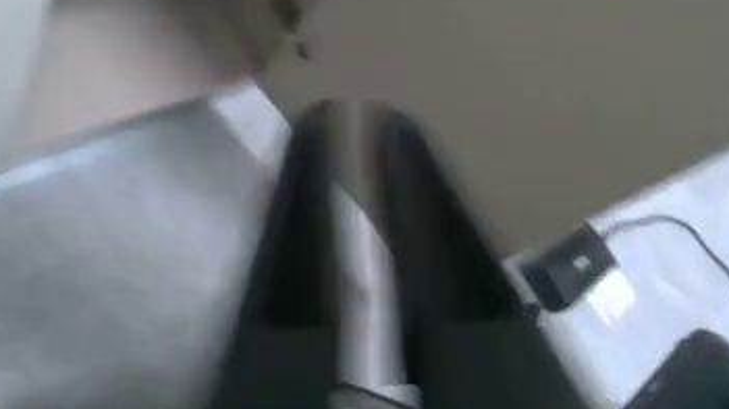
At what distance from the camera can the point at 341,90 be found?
881mm

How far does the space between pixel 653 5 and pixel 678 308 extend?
3.649 feet

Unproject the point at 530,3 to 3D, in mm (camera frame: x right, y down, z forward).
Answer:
(165, -204, 680)

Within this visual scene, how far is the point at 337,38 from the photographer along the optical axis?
83.9 centimetres

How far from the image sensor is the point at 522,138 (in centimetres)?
77.1

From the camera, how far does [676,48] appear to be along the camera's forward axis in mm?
632

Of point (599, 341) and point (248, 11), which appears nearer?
point (248, 11)

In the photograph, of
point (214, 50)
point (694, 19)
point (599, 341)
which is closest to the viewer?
point (694, 19)

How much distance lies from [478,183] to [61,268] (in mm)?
523

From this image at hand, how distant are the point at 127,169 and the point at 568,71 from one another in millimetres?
588

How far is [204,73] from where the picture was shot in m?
0.886

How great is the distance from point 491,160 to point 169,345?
0.460 m

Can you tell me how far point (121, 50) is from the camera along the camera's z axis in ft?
2.683

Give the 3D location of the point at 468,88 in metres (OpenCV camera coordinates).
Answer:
(0.116, -0.134, 0.775)

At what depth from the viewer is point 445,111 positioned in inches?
31.77

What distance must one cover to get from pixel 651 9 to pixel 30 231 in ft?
2.399

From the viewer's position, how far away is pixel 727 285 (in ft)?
5.766

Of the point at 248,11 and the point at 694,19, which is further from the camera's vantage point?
the point at 248,11

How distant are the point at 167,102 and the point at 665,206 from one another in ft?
4.093

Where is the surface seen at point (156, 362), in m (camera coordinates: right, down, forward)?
(-0.259, 0.195, 0.836)

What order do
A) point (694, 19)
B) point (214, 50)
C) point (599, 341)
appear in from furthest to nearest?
point (599, 341)
point (214, 50)
point (694, 19)

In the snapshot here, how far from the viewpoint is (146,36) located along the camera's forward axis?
0.849 metres

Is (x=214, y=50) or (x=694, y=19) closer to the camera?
(x=694, y=19)
